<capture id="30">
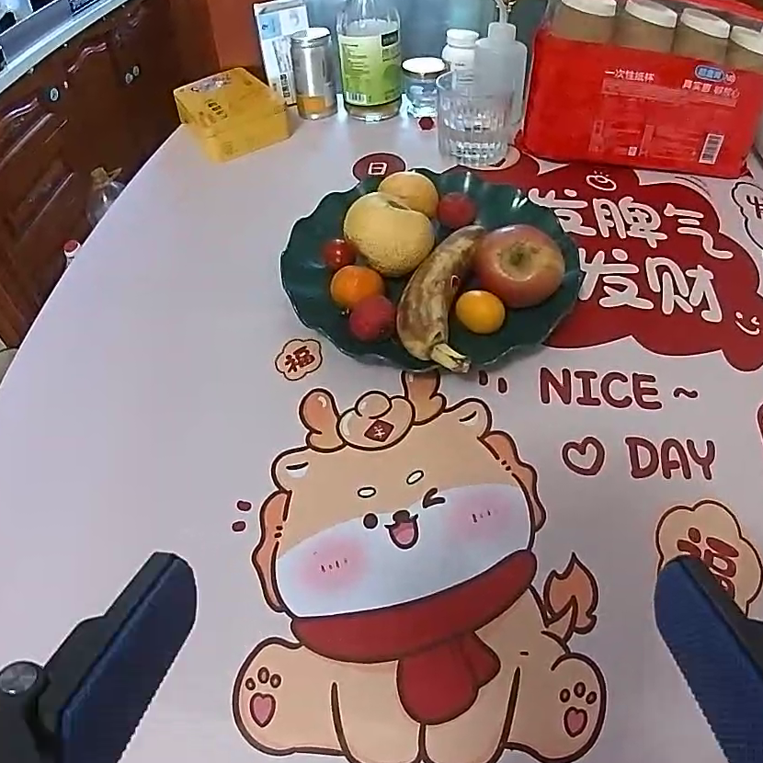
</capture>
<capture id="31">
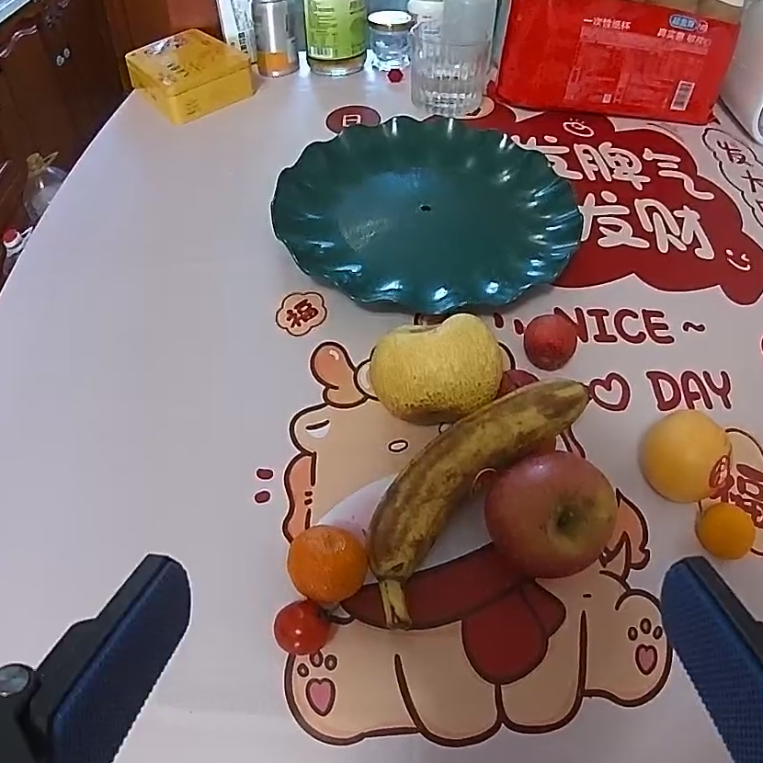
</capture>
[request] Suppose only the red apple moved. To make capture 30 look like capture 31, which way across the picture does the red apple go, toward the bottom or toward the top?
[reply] toward the bottom
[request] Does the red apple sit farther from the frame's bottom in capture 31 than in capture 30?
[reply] no
